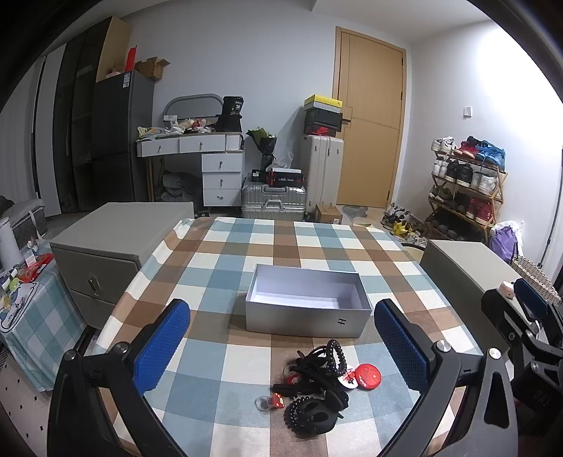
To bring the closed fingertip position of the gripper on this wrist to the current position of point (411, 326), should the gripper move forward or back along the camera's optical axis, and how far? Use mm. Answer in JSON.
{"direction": "back", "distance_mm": 54}

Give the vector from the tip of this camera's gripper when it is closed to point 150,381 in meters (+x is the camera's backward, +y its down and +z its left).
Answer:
(0.071, 0.020, 0.051)

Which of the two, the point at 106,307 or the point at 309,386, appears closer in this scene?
the point at 309,386

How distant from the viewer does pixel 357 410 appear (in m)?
0.197

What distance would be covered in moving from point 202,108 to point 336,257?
2.003 meters

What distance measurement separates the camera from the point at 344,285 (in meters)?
0.377

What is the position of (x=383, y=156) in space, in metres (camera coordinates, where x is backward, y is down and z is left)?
(-2.191, -0.977, -1.179)

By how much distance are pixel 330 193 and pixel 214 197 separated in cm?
100.5

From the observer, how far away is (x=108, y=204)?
26.20 inches

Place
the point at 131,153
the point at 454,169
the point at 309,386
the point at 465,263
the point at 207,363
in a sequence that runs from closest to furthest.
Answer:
the point at 309,386, the point at 207,363, the point at 465,263, the point at 454,169, the point at 131,153

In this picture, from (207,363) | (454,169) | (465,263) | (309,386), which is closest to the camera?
(309,386)

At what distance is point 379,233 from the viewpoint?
69.0 cm

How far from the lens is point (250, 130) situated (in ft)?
5.892

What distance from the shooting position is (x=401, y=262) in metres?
0.531

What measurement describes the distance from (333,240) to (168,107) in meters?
2.129

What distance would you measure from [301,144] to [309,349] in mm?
2006

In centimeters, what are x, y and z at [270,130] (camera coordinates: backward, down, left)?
(-198.2, -109.8, 11.6)

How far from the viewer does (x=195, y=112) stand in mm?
1733

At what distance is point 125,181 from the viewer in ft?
5.091

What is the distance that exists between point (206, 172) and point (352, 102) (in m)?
1.662

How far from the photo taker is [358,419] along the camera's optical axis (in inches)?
7.27

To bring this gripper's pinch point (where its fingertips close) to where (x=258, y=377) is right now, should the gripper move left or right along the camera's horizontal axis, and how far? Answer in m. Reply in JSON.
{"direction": "left", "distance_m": 0.030}

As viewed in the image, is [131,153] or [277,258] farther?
[131,153]

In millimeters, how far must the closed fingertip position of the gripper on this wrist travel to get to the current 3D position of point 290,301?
260

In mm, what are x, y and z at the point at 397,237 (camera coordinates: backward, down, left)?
(-1578, -19, -936)

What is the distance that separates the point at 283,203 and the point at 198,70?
1676 mm

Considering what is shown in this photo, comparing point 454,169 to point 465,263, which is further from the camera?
point 454,169
